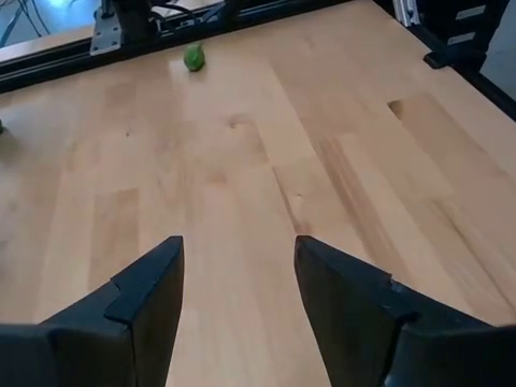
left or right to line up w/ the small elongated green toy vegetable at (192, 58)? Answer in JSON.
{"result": "left"}
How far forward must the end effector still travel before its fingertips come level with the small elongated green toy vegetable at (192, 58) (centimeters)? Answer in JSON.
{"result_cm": 41.7}
